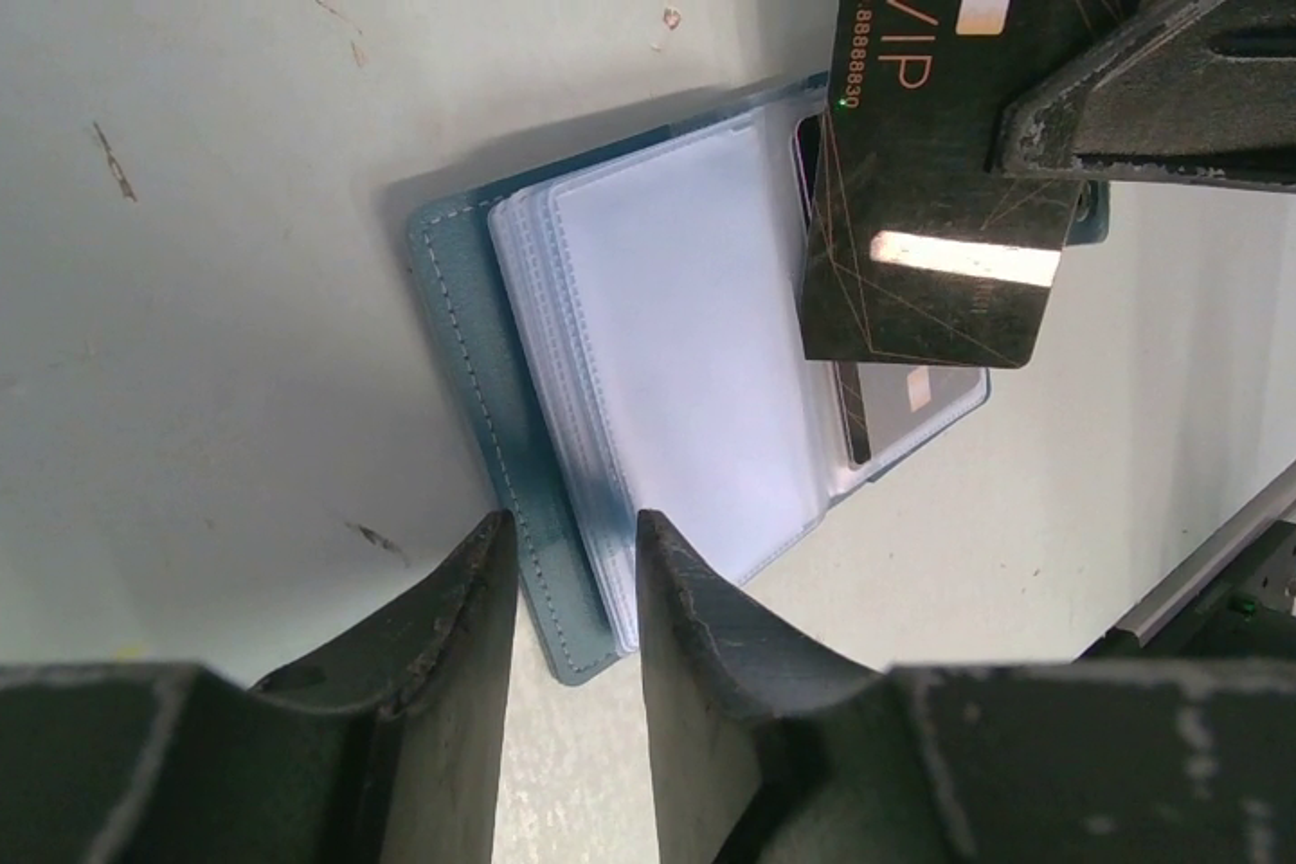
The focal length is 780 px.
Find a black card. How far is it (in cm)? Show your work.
Pixel: (935, 247)
Edges: (821, 161), (1078, 193)
Size in pixels = √((1078 - 821)² + (193 - 161)²) = 259 px
Real size ≈ 5.2 cm
Depth = focal length × real size / size in pixels = 780 × 5.2 / 259 = 15.7 cm
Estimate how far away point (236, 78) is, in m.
0.114
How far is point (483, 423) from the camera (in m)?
0.144
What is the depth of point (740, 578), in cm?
17.9
